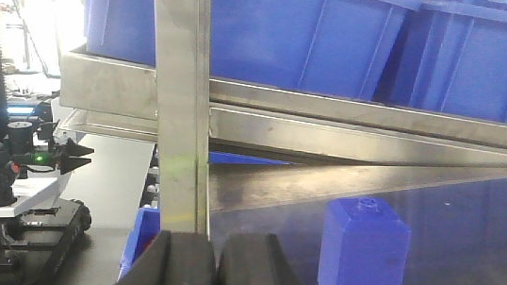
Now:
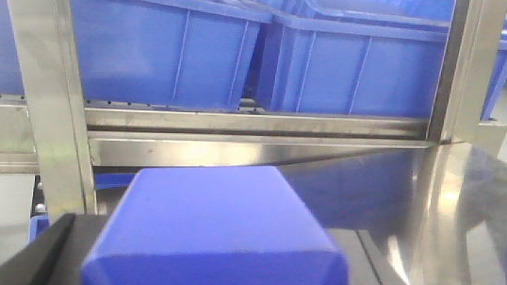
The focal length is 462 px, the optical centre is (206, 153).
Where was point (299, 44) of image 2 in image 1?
[452, 33]
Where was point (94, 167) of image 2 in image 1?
[211, 139]
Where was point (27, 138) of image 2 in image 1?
[151, 103]
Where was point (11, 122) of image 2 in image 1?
[138, 85]
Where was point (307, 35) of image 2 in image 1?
[463, 22]
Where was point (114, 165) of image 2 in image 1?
[231, 139]
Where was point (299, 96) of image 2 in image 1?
[446, 92]
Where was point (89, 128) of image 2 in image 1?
[210, 99]
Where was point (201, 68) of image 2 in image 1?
[333, 55]
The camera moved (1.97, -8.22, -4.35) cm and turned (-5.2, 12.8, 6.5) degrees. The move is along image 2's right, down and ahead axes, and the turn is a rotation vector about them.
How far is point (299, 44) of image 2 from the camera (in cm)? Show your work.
Match in image 1: (452, 33)
Lens distortion: small
Without the rotation = (452, 33) rotated by (5.2, -12.8, -6.5) degrees = (321, -21)
Disparity in y = -21 - 44 = -65 px
Pixels from centre = -21 - 153 = -174 px
Depth = (focal length × move down - pixels from centre × move ahead) / disparity = (462 × (-8.22) - (-174) × (-4.35)) / (-65) = (-3797.64 - 756.9) / (-65) = -4554.54 / (-65) = 70.1 cm
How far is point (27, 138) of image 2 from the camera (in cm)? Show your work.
Match in image 1: (151, 103)
Lens distortion: small
Without the rotation = (151, 103) rotated by (5.2, -12.8, -6.5) degrees = (32, 69)
Disparity in y = 69 - 138 = -69 px
Pixels from centre = 69 - 153 = -84 px
Depth = (focal length × move down - pixels from centre × move ahead) / disparity = (462 × (-8.22) - (-84) × (-4.35)) / (-69) = (-3797.64 - 365.4) / (-69) = -4163.04 / (-69) = 60.3 cm
